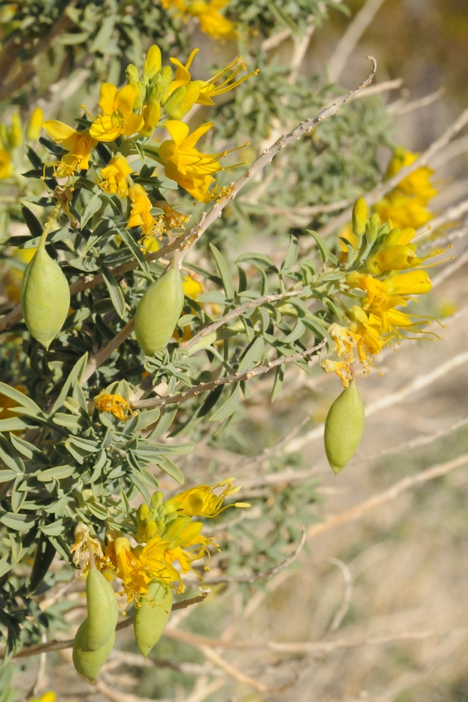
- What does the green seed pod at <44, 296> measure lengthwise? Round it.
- In the real world, the longest dimension of the green seed pod at <44, 296> is about 4cm.
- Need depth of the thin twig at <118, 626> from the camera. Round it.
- Seen from the camera, the thin twig at <118, 626> lies at a depth of 38cm.
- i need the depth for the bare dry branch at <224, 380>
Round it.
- In camera coordinates, the bare dry branch at <224, 380> has a depth of 34cm.
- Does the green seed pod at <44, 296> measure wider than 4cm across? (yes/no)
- no
